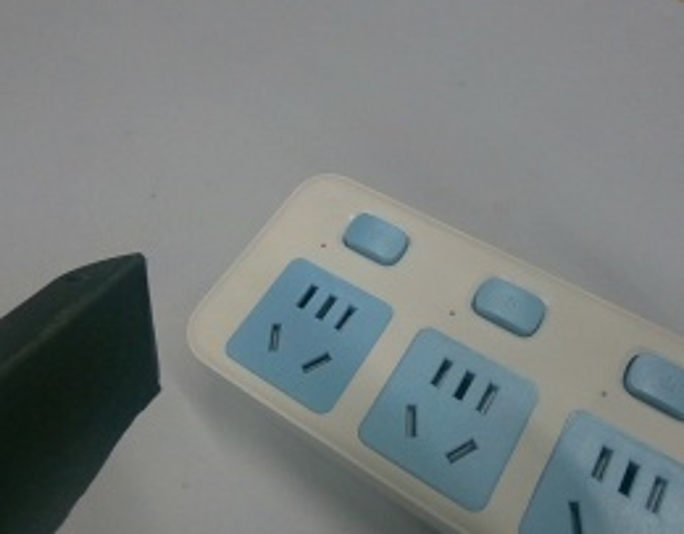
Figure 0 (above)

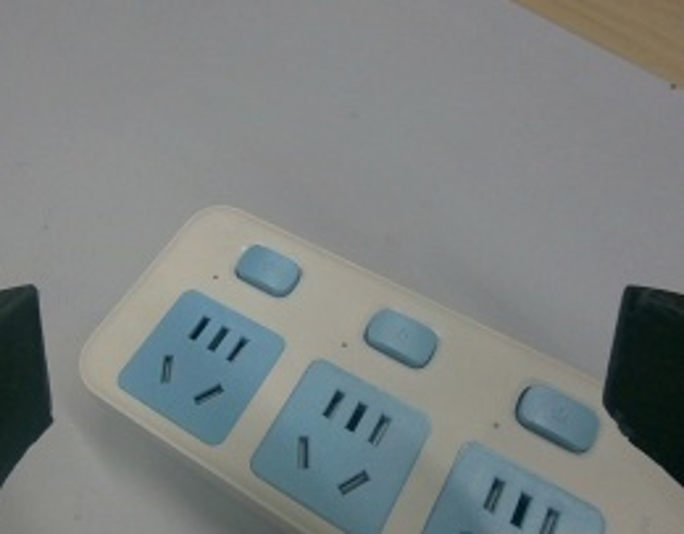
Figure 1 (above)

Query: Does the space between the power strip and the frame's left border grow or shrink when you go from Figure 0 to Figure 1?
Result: shrink
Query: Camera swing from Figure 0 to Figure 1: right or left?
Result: right
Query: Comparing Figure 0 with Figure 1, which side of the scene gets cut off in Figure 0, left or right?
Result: right
